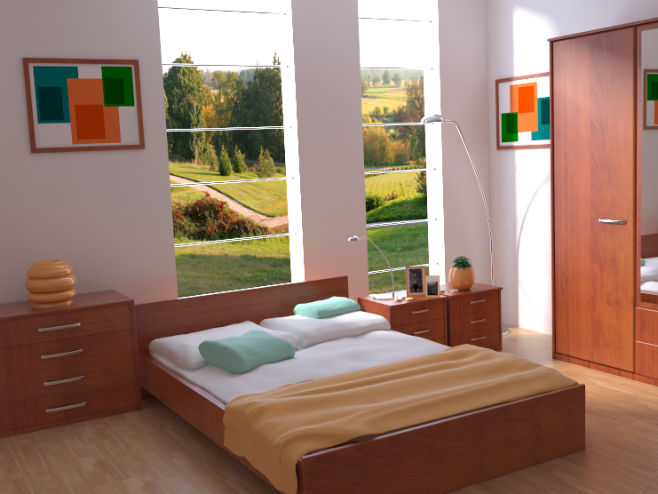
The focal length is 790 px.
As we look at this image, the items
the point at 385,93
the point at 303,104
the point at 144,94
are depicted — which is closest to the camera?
the point at 144,94

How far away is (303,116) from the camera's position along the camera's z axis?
519 cm

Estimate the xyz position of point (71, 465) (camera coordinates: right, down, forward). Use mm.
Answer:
(-1182, 1001, 3597)

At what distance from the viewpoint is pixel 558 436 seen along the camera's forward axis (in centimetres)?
344

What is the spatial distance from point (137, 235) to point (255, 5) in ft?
10.7

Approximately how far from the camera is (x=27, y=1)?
427 cm

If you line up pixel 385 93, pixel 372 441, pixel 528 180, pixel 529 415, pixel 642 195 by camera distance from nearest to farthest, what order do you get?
pixel 372 441
pixel 529 415
pixel 642 195
pixel 528 180
pixel 385 93

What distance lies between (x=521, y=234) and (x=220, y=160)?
111 inches

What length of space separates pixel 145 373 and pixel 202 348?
59 cm

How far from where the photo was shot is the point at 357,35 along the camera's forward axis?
5344 millimetres

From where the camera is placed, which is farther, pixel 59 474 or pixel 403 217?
pixel 403 217

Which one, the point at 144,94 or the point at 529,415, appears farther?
the point at 144,94

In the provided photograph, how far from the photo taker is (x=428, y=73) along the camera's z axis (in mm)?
5832

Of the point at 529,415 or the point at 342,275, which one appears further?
the point at 342,275

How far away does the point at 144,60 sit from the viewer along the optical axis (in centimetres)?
462

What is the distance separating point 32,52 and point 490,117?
10.9 feet

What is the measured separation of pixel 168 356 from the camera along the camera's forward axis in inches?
167

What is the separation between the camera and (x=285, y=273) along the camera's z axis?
24.5ft

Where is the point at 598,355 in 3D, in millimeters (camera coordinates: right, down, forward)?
(1609, 649, 4714)

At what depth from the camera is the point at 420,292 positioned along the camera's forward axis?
16.6 ft

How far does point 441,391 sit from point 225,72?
4511 millimetres

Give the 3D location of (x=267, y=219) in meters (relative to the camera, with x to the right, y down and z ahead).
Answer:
(-0.57, -0.25, 7.35)

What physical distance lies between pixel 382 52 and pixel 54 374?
4.65m
